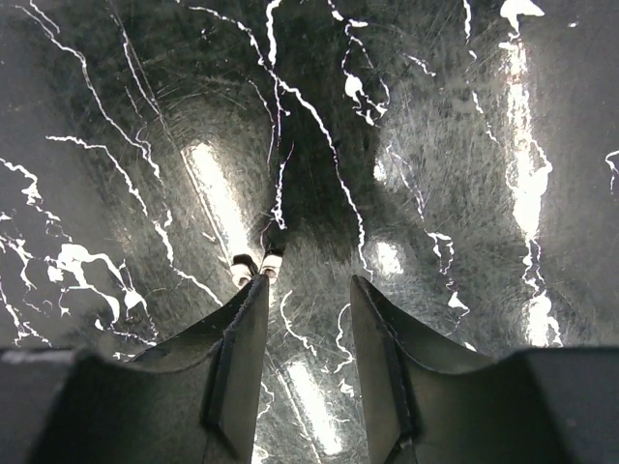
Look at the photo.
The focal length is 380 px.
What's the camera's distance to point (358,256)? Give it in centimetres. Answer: About 16.1 centimetres.
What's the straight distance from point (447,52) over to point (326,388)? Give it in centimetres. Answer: About 16.2 centimetres.
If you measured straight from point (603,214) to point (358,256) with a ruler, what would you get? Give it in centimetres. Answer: About 10.1 centimetres.
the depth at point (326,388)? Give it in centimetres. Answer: About 19.6 centimetres.
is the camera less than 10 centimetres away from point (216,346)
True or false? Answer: True.
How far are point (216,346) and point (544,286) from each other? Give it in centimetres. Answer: About 15.2 centimetres.
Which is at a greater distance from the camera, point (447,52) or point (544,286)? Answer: Point (544,286).
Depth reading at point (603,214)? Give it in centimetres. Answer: About 15.2 centimetres.
